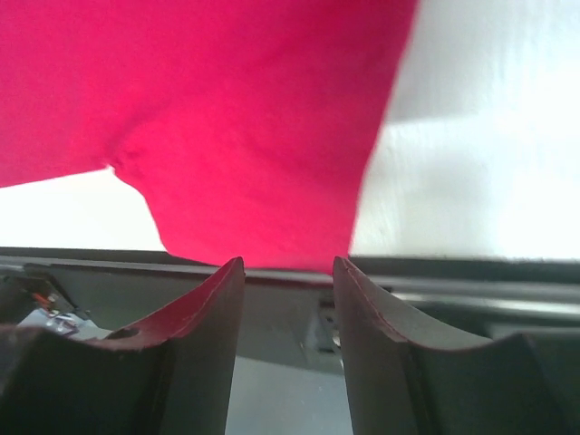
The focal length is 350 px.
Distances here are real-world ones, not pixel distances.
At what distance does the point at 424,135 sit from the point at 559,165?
64 mm

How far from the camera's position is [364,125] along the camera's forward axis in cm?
18.9

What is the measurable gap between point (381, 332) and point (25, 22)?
0.286 m

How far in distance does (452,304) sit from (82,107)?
30.4 centimetres

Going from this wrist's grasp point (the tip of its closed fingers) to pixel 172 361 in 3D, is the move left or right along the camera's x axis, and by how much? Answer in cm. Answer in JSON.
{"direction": "left", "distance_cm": 1.9}

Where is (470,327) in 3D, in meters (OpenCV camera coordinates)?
(0.126, 0.074, 0.247)

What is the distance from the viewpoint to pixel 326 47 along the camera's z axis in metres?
0.166

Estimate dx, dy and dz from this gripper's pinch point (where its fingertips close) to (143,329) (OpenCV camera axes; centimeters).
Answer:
(-3.0, 0.5, -7.5)

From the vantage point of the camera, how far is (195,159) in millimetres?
245

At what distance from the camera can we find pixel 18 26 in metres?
0.231

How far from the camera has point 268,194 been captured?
9.57 inches

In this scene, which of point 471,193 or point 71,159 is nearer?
point 471,193

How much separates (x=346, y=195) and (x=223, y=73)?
0.332ft

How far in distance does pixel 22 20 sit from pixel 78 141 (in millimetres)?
85

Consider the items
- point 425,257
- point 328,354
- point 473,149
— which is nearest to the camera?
point 473,149

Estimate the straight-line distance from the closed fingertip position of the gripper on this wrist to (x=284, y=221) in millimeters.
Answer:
109

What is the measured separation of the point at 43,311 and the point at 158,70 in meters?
0.540

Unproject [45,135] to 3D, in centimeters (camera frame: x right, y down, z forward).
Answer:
(-20.6, -7.3, 29.3)

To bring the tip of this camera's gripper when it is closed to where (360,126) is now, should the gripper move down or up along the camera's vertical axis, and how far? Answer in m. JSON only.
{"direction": "up", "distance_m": 0.069}

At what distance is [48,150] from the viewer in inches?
12.03

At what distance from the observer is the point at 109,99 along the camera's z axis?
0.786 ft

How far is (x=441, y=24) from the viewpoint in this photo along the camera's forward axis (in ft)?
0.494

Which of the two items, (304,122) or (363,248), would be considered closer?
(304,122)

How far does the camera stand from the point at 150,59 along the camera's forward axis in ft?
0.682

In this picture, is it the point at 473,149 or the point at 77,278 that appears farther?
the point at 77,278

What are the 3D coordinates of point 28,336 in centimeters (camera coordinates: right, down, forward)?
(-2.5, 1.1, 3.4)

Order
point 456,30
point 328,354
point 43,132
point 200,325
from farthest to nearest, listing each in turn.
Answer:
point 328,354
point 43,132
point 456,30
point 200,325
